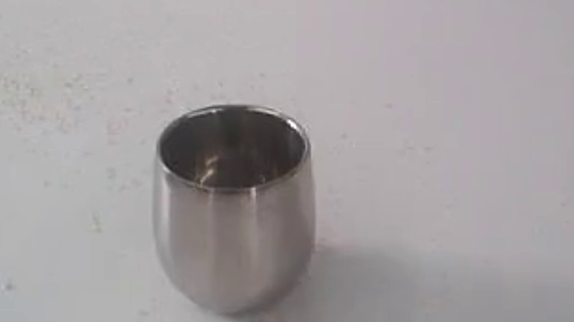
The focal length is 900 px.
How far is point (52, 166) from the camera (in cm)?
52.4
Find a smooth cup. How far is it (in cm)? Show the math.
Pixel: (232, 207)
Endpoints: (234, 105), (234, 315)
Size in the image = 315 - 105 = 210 px
True size ~ 9.9 cm
Distance from the camera = focal length * true size / size in the image = 900 * 9.9 / 210 = 42.4 cm
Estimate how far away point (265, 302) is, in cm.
42.4
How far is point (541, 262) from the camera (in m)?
0.454
